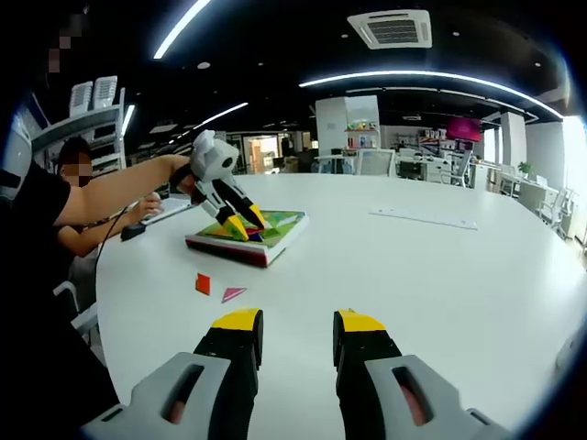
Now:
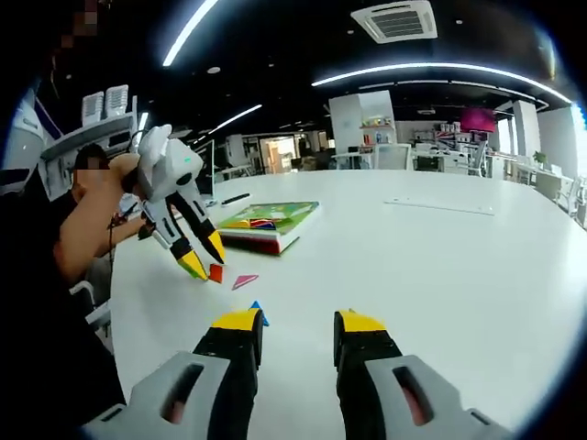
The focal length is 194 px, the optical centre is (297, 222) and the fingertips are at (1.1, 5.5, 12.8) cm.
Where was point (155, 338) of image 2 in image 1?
[146, 347]
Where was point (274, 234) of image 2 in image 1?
[262, 247]
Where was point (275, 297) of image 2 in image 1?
[268, 307]
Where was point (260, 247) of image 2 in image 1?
[247, 258]
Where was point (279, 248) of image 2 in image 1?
[266, 261]
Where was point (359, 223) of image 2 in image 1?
[345, 235]
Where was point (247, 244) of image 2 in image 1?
[233, 255]
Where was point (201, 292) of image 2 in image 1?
[189, 304]
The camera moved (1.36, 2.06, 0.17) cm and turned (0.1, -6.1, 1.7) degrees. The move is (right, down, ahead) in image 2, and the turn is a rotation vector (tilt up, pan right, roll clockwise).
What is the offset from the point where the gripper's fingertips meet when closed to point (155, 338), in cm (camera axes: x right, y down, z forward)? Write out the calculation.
In image 1: (146, 347)
Lens distortion: too large to triangulate
Estimated depth ≈ 14.2 cm
Right of the camera ≈ -15.8 cm
Down from the camera ≈ 13.0 cm
From the fingertips = (right, down, depth) − fingertips = (-15.8, 13.0, 14.2) − (1.1, 5.5, 12.8) = (-16.9, 7.5, 1.4) cm
Would closing now pinch that exact spot? no
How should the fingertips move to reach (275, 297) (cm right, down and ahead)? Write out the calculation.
In image 1: (268, 307)
Lens distortion: too large to triangulate
Estimated depth ≈ 20.7 cm
Right of the camera ≈ -2.5 cm
Down from the camera ≈ 8.5 cm
From the fingertips = (right, down, depth) − fingertips = (-2.5, 8.5, 20.7) − (1.1, 5.5, 12.8) = (-3.6, 3.0, 7.9) cm
Would closing now pinch that exact spot? no
